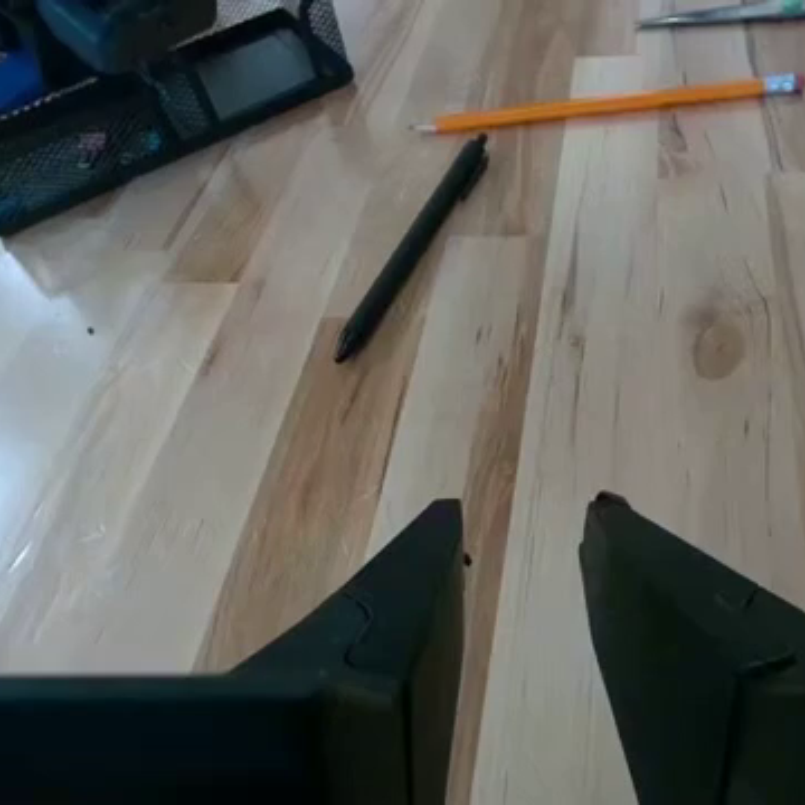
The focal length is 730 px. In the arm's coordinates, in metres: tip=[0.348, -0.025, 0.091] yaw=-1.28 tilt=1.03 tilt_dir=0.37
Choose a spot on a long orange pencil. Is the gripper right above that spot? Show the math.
Long orange pencil: at (779, 86)
Spot straight below the gripper: (562, 724)
Offset right in the image ≈ 0.124 m
Offset up in the image ≈ 0.272 m
Image right, in the arm's axes = (cos(yaw), sin(yaw)) = (cos(-1.28), sin(-1.28)) = (0.287, -0.958)
Image up, in the arm's axes = (-sin(yaw), cos(yaw)) = (0.958, 0.287)
Move = offset right · image right + offset up · image up = 0.124 · (0.287, -0.958) + 0.272 · (0.958, 0.287) = (0.296, -0.041) m
New position = tip + move = (0.348, -0.025) + (0.296, -0.041) = (0.644, -0.066) m
Length of the move = √(0.296² + (-0.041)²) = 0.299 m
Lined up (within 0.02 m)? 0.299 ≥ 0.02, so no
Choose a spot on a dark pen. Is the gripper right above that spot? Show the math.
Dark pen: at (459, 180)
Spot straight below the gripper: (562, 724)
Offset right in the image ≈ -0.025 m
Offset up in the image ≈ 0.229 m
Image right, in the arm's axes = (cos(yaw), sin(yaw)) = (cos(-1.28), sin(-1.28)) = (0.287, -0.958)
Image up, in the arm's axes = (-sin(yaw), cos(yaw)) = (0.958, 0.287)
Move = offset right · image right + offset up · image up = -0.025 · (0.287, -0.958) + 0.229 · (0.958, 0.287) = (0.212, 0.090) m
New position = tip + move = (0.348, -0.025) + (0.212, 0.090) = (0.560, 0.065) m
Length of the move = √(0.212² + 0.090²) = 0.230 m
Lined up (within 0.02 m)? 0.230 ≥ 0.02, so no
